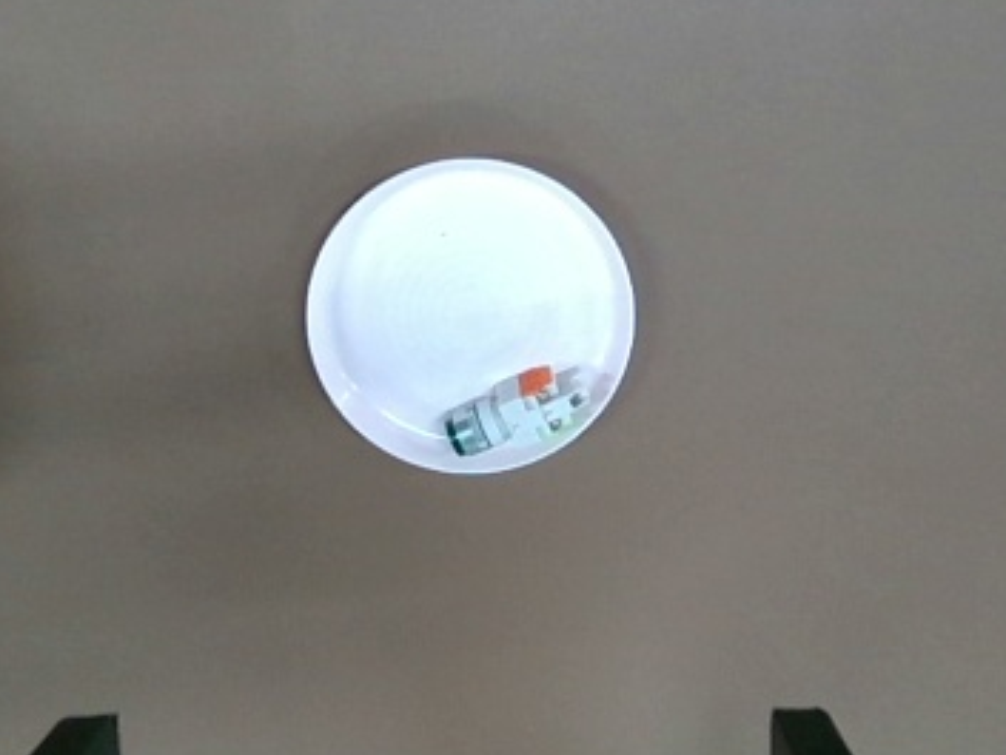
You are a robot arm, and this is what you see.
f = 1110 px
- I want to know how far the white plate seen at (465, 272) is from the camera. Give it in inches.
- approximately 24.7 inches
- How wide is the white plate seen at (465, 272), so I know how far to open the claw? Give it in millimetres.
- approximately 184 millimetres
